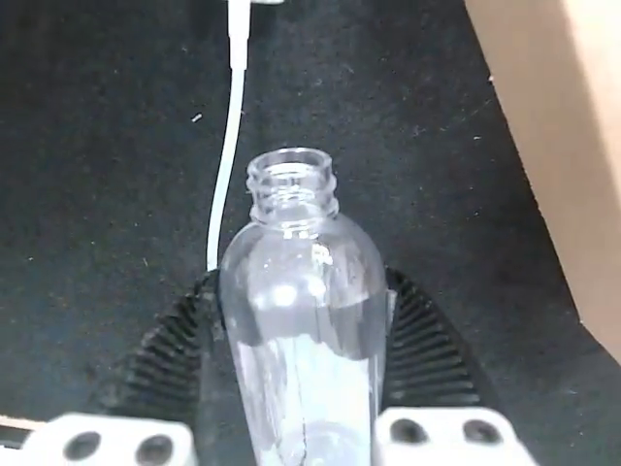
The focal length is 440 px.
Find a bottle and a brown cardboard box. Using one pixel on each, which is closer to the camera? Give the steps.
Bottle: at (303, 276), depth ~ 11.3 cm
Brown cardboard box: at (553, 50), depth ~ 9.0 cm
Compare the depths: 9.0 < 11.3
Closer: brown cardboard box
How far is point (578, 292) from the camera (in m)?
0.152
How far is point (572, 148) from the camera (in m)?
0.102
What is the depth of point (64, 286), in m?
0.158
